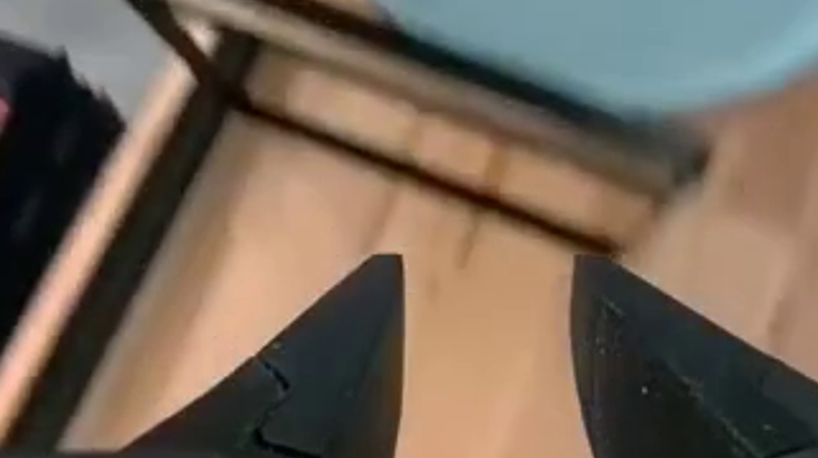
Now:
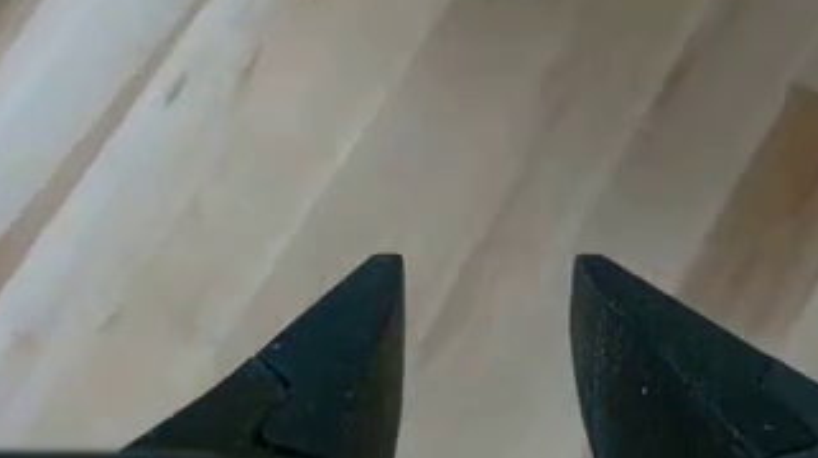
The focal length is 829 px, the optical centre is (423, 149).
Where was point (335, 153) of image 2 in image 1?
[487, 452]
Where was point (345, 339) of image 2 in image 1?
on the gripper
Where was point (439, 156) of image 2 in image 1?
[583, 439]
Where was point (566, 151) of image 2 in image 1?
hidden
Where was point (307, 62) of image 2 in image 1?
[443, 367]
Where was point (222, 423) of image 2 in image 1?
on the gripper
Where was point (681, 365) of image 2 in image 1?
on the gripper
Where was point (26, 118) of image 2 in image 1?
out of view
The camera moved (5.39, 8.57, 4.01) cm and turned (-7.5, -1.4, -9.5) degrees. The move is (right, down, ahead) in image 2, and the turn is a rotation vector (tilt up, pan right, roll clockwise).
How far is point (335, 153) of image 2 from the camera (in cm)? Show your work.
In image 1: (487, 452)
Lens distortion: small
Without the rotation = (487, 452) rotated by (7.5, 1.4, 9.5) degrees = (464, 342)
Shift in y = 342 - 153 = 189 px
Pixels from centre = 342 - 149 = 193 px
Depth = (focal length * move down - pixels from centre * move ahead) / shift = (829 * 8.57 - 193 * 4.01) / 189 = (7104.53 - 773.93) / 189 = 6330.6 / 189 = 33.5 cm
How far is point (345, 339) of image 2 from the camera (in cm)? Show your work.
In image 1: it moves with the camera, so can't triangulate
Estimated depth ≈ 7.8 cm
